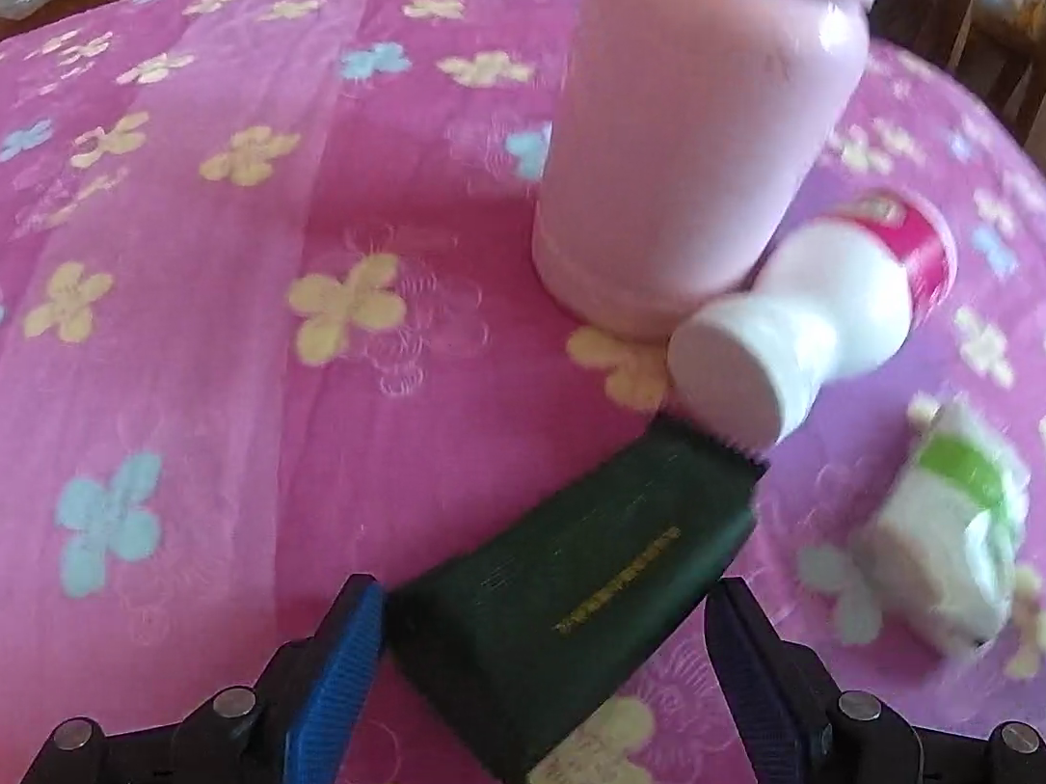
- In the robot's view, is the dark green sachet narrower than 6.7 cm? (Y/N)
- Y
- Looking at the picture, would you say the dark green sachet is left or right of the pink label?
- left
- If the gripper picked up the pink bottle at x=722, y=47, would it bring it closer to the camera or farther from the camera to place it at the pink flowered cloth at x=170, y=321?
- farther
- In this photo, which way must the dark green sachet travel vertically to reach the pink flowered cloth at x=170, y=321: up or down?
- up
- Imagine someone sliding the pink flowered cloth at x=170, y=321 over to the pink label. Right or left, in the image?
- right
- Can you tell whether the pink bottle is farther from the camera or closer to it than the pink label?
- closer
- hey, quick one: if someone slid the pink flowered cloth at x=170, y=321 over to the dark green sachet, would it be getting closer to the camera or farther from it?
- closer
